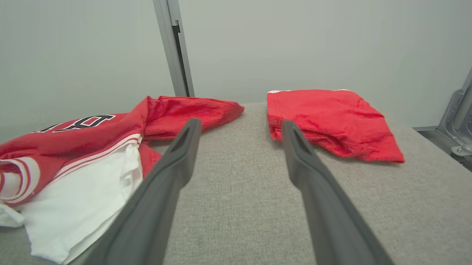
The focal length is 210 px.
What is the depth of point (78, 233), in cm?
17.8
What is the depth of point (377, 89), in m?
0.738
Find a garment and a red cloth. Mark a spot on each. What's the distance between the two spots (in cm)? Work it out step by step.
Garment: at (66, 172), depth ≈ 23.5 cm
Red cloth: at (340, 123), depth ≈ 26.8 cm
Offset in the image plane ≈ 33.9 cm
Depth offset = 26.8 - 23.5 = 3.3 cm
Distance = √(offset in the image plane² + depth offset²) = √(33.9² + 3.3²) = 34.1 cm
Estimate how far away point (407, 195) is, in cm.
21.4
